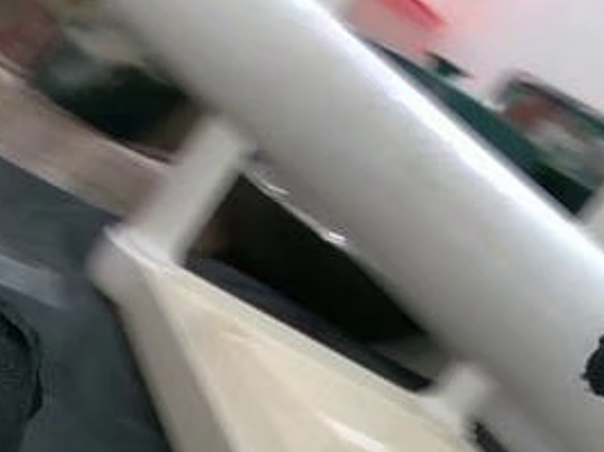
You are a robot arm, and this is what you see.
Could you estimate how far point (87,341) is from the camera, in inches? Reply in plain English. The photo places point (87,341) at a depth of 21.6 inches.
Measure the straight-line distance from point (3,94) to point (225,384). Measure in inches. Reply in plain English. Point (225,384) lies at a distance from point (3,94) of about 26.4 inches.
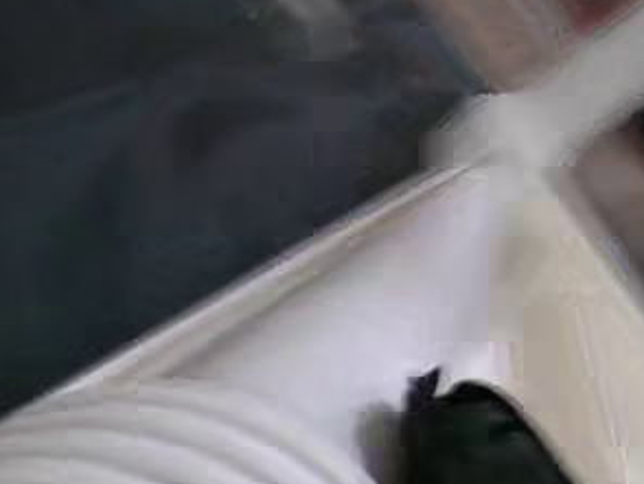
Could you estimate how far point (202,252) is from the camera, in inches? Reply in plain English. The photo places point (202,252) at a depth of 9.7 inches.
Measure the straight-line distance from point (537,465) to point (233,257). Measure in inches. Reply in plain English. Point (233,257) lies at a distance from point (537,465) of about 7.2 inches.
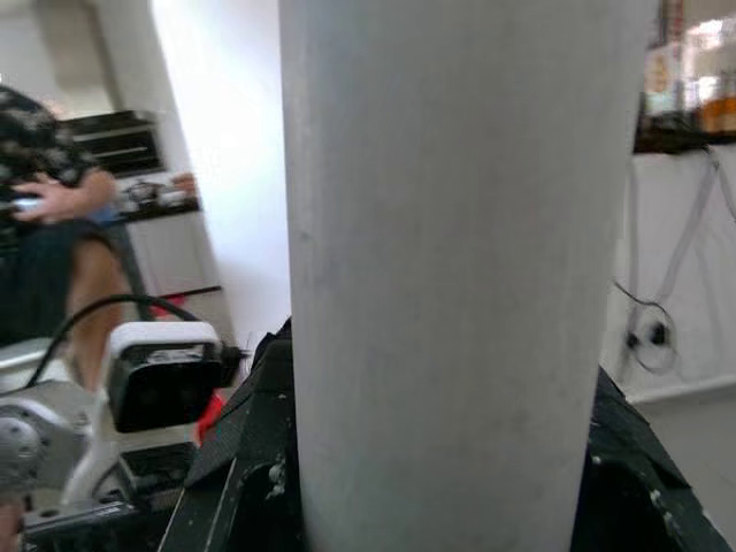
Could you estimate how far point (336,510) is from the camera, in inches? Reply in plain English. The photo places point (336,510) at a depth of 2.3 inches.
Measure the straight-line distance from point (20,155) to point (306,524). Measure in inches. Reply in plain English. Point (306,524) lies at a distance from point (20,155) of about 53.0 inches.
